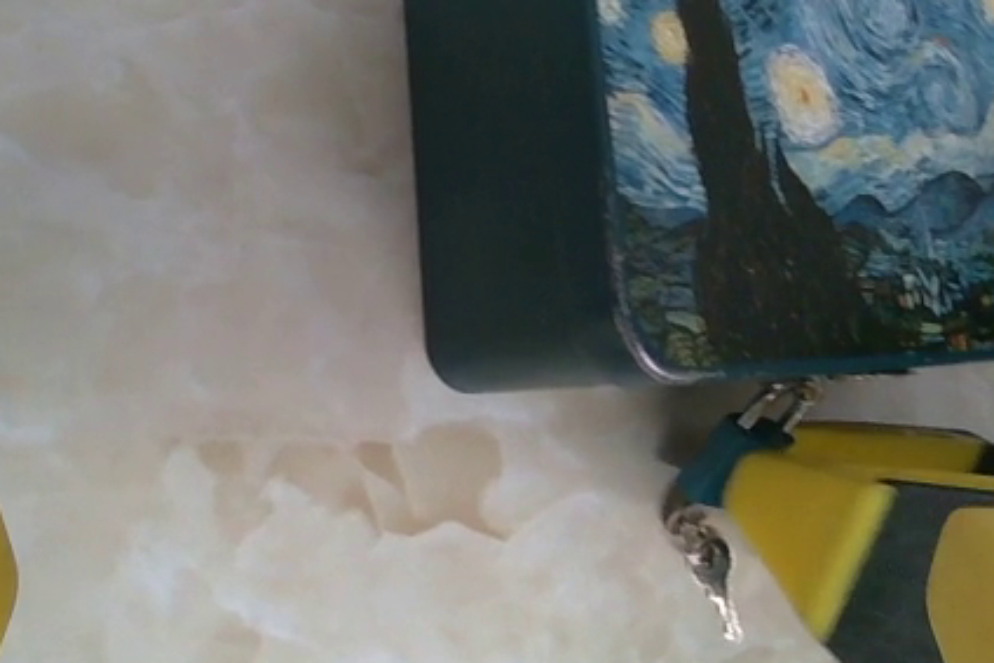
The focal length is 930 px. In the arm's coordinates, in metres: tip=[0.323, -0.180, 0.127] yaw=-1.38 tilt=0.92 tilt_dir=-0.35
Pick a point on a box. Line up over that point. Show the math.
Box: pixel (786, 90)
Going straight down, the gripper lands at: (150, 520)
Gap right in the picture ≈ 0.106 m
Gap up in the picture ≈ 0.092 m
Picture right, in the arm's axes = (cos(yaw), sin(yaw)) = (cos(-1.38), sin(-1.38)) = (0.190, -0.982)
Picture up, in the arm's axes = (-sin(yaw), cos(yaw)) = (0.982, 0.190)
Move = gap right × picture right + gap up × picture up = 0.106 × (0.190, -0.982) + 0.092 × (0.982, 0.190) = (0.110, -0.087) m
Target = tip + move = (0.323, -0.180) + (0.110, -0.087) = (0.433, -0.267) m
Length of the move = √(0.110² + (-0.087)²) = 0.140 m
Lined up to begin with (within 0.02 m)? 0.140 ≥ 0.02, so no
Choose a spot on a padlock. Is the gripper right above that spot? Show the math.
Padlock: pixel (711, 472)
Going straight down, the gripper lands at: (150, 520)
Gap right in the picture ≈ 0.135 m
Gap up in the picture ≈ 0.013 m
Picture right, in the arm's axes = (cos(yaw), sin(yaw)) = (cos(-1.38), sin(-1.38)) = (0.190, -0.982)
Picture up, in the arm's axes = (-sin(yaw), cos(yaw)) = (0.982, 0.190)
Move = gap right × picture right + gap up × picture up = 0.135 × (0.190, -0.982) + 0.013 × (0.982, 0.190) = (0.038, -0.130) m
Target = tip + move = (0.323, -0.180) + (0.038, -0.130) = (0.361, -0.310) m
Length of the move = √(0.038² + (-0.130)²) = 0.135 m
Lined up (within 0.02 m)? 0.135 ≥ 0.02, so no
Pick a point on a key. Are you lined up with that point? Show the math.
Key: pixel (718, 589)
Going straight down, the gripper lands at: (150, 520)
Gap right in the picture ≈ 0.156 m
Gap up in the picture ≈ -0.018 m
Picture right, in the arm's axes = (cos(yaw), sin(yaw)) = (cos(-1.38), sin(-1.38)) = (0.190, -0.982)
Picture up, in the arm's axes = (-sin(yaw), cos(yaw)) = (0.982, 0.190)
Move = gap right × picture right + gap up × picture up = 0.156 × (0.190, -0.982) + (-0.018) × (0.982, 0.190) = (0.012, -0.157) m
Target = tip + move = (0.323, -0.180) + (0.012, -0.157) = (0.335, -0.337) m
Length of the move = √(0.012² + (-0.157)²) = 0.157 m
Lined up (within 0.02 m)? 0.157 ≥ 0.02, so no
